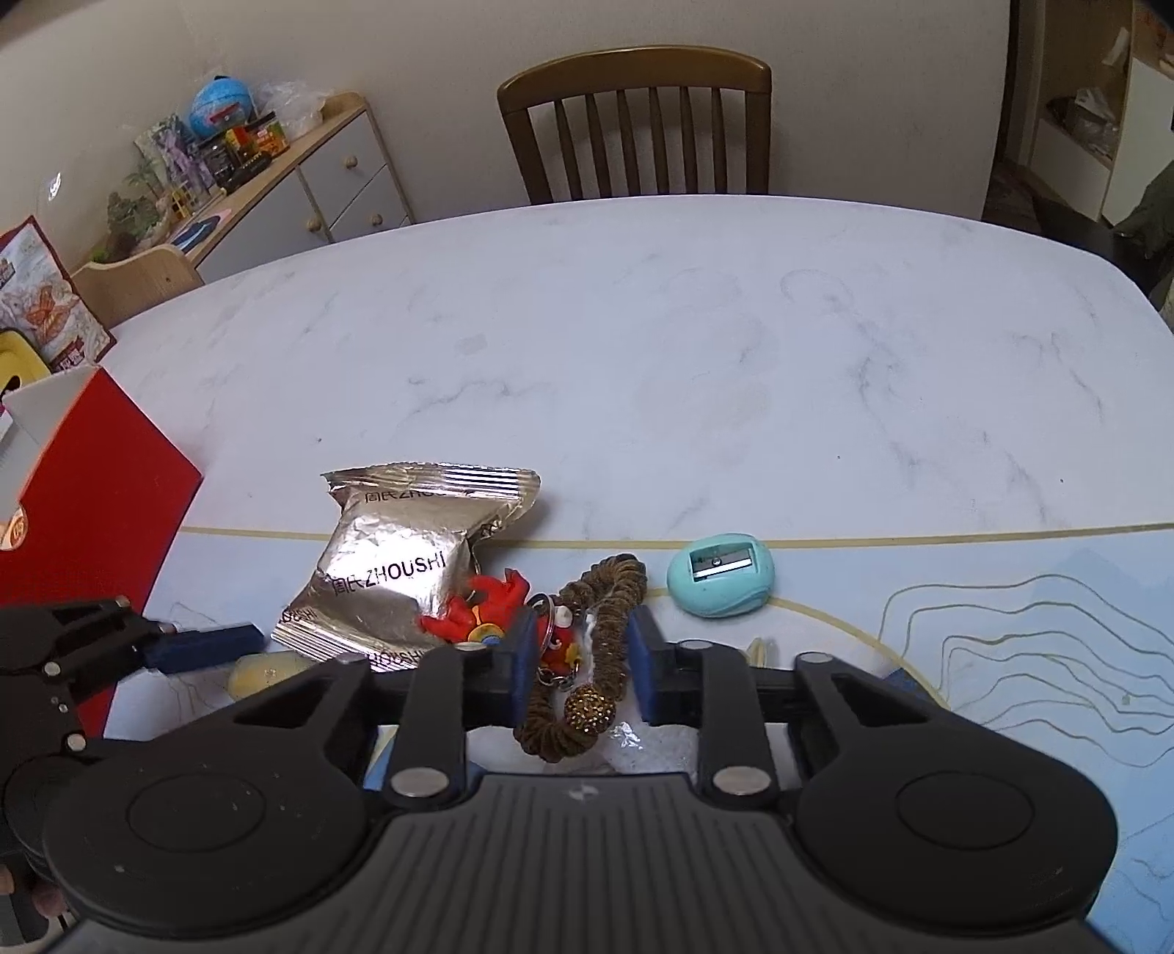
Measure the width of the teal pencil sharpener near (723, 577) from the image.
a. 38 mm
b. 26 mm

a

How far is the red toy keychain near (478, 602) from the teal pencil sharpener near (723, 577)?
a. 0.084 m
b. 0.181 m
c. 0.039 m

a

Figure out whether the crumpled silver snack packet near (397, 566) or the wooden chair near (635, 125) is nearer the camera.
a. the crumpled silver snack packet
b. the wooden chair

a

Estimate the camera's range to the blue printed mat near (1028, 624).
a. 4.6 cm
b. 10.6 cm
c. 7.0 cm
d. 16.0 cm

d

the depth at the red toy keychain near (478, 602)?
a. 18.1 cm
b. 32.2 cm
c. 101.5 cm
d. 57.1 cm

a

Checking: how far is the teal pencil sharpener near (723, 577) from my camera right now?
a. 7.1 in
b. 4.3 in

a

